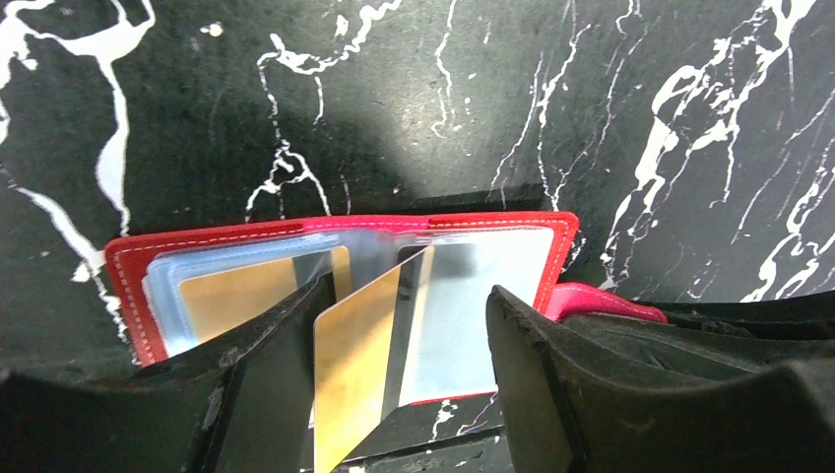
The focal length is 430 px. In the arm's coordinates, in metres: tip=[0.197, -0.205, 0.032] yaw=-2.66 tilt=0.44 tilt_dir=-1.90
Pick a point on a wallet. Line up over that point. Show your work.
Wallet: pixel (413, 270)
Going straight down, the gripper lands at: (400, 286)
Error right in the image ≈ 0.005 m
Error up in the image ≈ 0.002 m
Image right, in the arm's axes = (cos(yaw), sin(yaw)) = (cos(-2.66), sin(-2.66)) = (-0.886, -0.463)
Image up, in the arm's axes = (-sin(yaw), cos(yaw)) = (0.463, -0.886)
Move = error right × image right + error up × image up = 0.005 × (-0.886, -0.463) + 0.002 × (0.463, -0.886) = (-0.004, -0.004) m
Goal = tip + move = (0.197, -0.205) + (-0.004, -0.004) = (0.193, -0.209) m
Distance to move = √((-0.004)² + (-0.004)²) = 0.006 m
Already lined up (within 0.02 m)? 0.006 < 0.02, so yes
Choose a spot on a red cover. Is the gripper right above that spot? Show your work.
Red cover: pixel (131, 251)
Going straight down, the gripper lands at: (400, 286)
Error right in the image ≈ -0.081 m
Error up in the image ≈ 0.023 m
Image right, in the arm's axes = (cos(yaw), sin(yaw)) = (cos(-2.66), sin(-2.66)) = (-0.886, -0.463)
Image up, in the arm's axes = (-sin(yaw), cos(yaw)) = (0.463, -0.886)
Move = error right × image right + error up × image up = -0.081 × (-0.886, -0.463) + 0.023 × (0.463, -0.886) = (0.082, 0.017) m
Goal = tip + move = (0.197, -0.205) + (0.082, 0.017) = (0.279, -0.188) m
Distance to move = √(0.082² + 0.017²) = 0.084 m
Lined up (within 0.02 m)? 0.084 ≥ 0.02, so no
